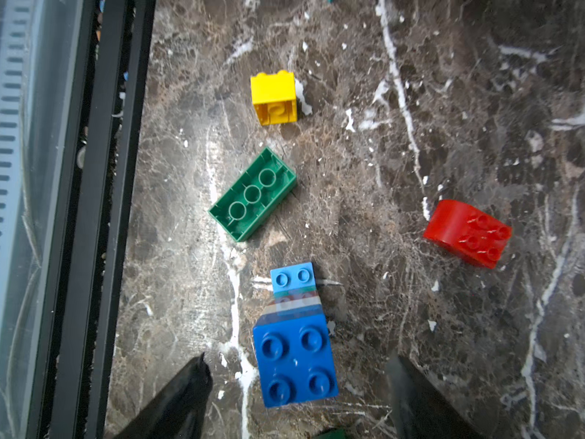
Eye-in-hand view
object width the blue square brick - 3.2 cm
the blue square brick camera depth - 10.2 cm
